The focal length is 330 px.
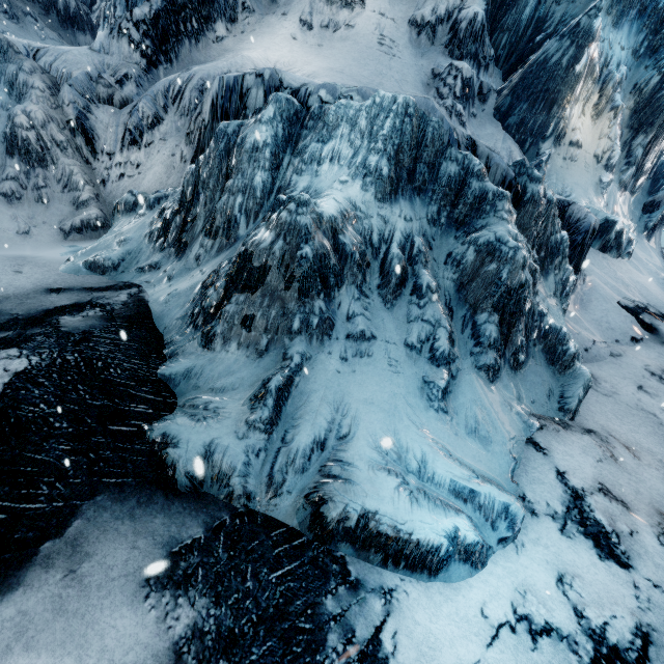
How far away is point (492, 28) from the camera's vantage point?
16.8 m

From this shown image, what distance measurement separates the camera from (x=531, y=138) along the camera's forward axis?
15.7 metres

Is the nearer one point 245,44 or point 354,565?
point 354,565

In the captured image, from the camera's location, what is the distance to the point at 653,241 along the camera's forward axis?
19375 mm

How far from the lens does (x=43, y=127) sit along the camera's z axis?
9602mm

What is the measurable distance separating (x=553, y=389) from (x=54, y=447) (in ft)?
30.3

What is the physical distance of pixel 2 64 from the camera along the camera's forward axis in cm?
983

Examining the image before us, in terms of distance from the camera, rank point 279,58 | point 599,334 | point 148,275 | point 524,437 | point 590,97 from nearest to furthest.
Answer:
point 524,437, point 148,275, point 599,334, point 279,58, point 590,97

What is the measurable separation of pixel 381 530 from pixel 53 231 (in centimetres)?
1171

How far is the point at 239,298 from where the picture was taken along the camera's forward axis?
6.10 meters

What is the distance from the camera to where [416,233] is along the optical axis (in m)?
7.36

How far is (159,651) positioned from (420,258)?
6985 millimetres

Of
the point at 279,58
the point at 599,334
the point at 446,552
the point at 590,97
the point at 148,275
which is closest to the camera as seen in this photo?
the point at 446,552

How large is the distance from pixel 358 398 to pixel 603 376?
793cm

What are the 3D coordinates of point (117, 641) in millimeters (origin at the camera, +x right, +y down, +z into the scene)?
(-2012, 2908, 3117)

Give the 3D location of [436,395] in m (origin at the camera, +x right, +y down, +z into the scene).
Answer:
(1.90, 1.16, 6.05)

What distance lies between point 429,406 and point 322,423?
205 centimetres

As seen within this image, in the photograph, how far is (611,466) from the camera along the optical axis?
6.45 metres

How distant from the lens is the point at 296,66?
13.4 metres

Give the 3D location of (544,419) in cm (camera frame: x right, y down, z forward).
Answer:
(450, 186, 705)

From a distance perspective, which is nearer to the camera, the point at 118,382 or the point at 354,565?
the point at 354,565

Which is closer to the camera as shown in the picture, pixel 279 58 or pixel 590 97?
pixel 279 58

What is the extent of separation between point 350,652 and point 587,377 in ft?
24.4
